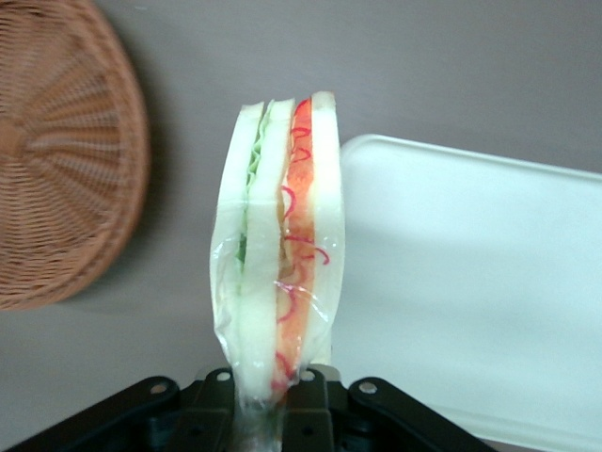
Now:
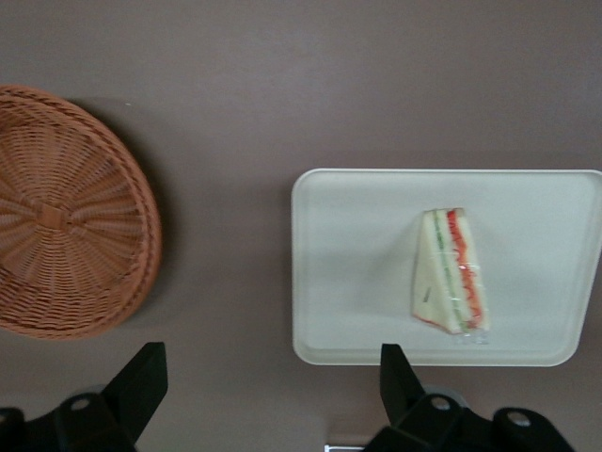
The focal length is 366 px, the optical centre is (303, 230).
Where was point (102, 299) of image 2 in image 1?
[52, 263]
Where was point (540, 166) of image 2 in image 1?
out of view
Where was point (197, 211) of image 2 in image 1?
[202, 168]
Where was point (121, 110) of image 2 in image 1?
[130, 13]
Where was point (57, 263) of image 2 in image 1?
[3, 203]
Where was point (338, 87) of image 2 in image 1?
[425, 32]
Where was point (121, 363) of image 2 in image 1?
[63, 354]
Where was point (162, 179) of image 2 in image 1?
[165, 116]
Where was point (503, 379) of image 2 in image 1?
out of view
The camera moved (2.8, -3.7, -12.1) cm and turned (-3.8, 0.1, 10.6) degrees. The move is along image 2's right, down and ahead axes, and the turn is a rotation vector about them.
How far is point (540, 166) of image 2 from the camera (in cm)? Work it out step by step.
Same point in image 1: out of view, so can't triangulate
Depth by eye ~ 42.4 cm
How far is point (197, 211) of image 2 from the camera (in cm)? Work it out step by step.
Same point in image 1: (202, 168)
Lens distortion: small
Without the rotation = (202, 168) rotated by (3.8, -0.1, -10.6) degrees = (188, 163)
Parallax in y = 163 - 211 = -48 px
Pixels from centre = 163 - 230 = -67 px
Depth = (focal length * move down - pixels from centre * move ahead) / parallax = (366 * (-3.7) - (-67) * (-12.1)) / (-48) = (-1354.2 - 810.7) / (-48) = -2164.9 / (-48) = 45.1 cm
